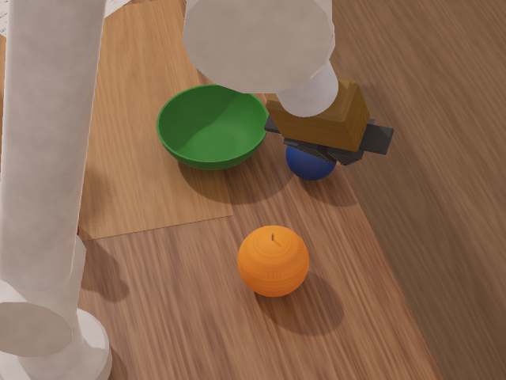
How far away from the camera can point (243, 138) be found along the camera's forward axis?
1431 mm

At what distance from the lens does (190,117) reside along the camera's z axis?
1.446 m

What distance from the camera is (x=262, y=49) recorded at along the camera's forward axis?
0.691m

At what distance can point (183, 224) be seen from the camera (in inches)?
52.73

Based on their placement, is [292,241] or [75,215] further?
[292,241]

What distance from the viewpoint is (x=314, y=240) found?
1.316 metres

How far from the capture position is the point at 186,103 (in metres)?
1.442

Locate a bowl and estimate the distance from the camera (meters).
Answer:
[212, 127], 1.448 meters

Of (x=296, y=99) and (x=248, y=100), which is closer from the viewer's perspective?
(x=296, y=99)

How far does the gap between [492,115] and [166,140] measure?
149.9 centimetres

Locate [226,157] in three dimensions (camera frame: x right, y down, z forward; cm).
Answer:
(-3.5, -4.2, 140.9)

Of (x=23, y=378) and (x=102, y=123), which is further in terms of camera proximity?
(x=102, y=123)

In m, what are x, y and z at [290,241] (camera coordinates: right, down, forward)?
(0.043, 0.059, 1.220)

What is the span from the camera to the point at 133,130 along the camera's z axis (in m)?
1.455

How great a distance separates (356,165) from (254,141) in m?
1.221

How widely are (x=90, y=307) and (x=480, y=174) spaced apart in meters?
1.520

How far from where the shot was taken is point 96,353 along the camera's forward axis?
117.1 centimetres

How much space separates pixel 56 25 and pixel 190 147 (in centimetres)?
63.6
